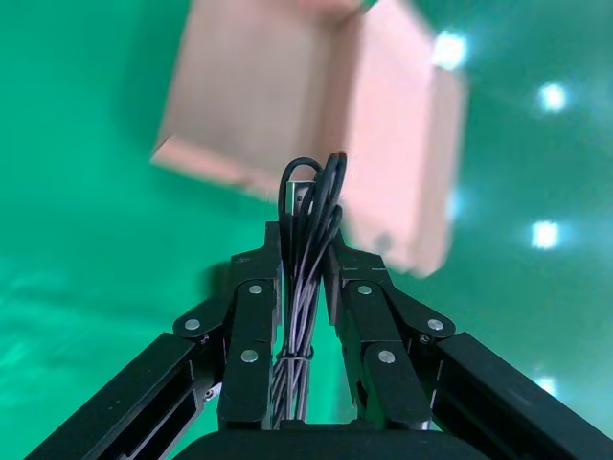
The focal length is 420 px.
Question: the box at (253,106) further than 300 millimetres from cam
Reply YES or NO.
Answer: YES.

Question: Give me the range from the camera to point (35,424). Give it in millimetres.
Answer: Approx. 316 millimetres.

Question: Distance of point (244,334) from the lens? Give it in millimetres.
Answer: Approx. 92 millimetres.

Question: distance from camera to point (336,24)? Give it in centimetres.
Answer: Approx. 49.9 centimetres.

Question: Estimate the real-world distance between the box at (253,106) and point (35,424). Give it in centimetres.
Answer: Approx. 35.0 centimetres.

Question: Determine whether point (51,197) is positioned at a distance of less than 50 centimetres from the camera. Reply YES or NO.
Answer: YES.

